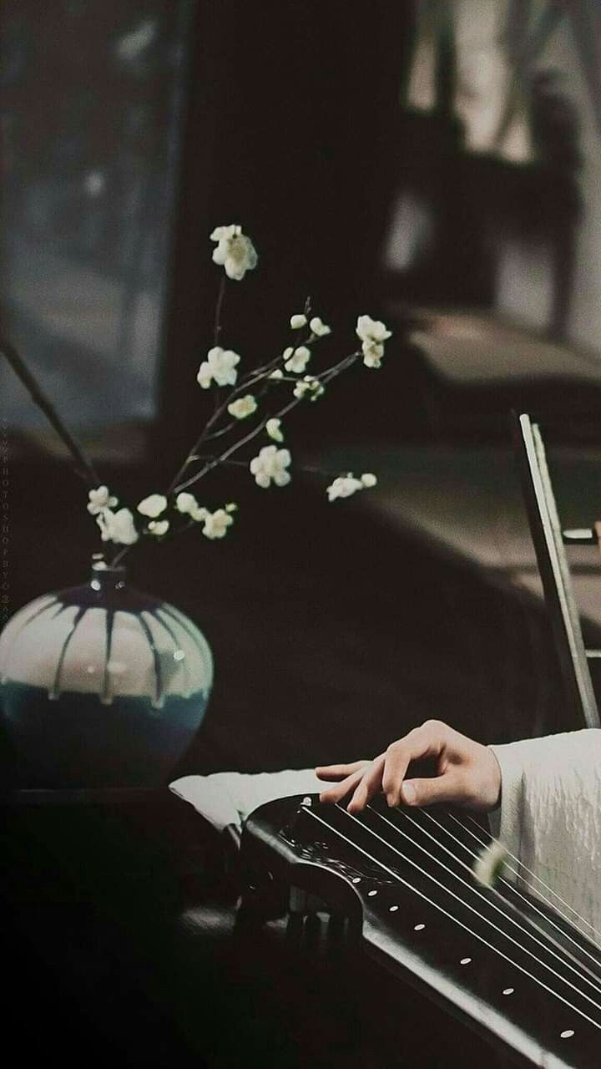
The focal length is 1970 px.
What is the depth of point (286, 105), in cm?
192.8
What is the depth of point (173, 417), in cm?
193.1
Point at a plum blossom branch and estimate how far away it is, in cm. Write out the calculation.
Location: (236, 411)
Edge pixels: (118, 561), (314, 314)
Size in the image = √((314 − 118)² + (561 − 314)²) = 315 px
Real size ≈ 31.0 cm
Depth = focal length × real size ÷ size in the image = 1970 × 31.0 ÷ 315 = 193.9 cm
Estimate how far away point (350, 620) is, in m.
1.977
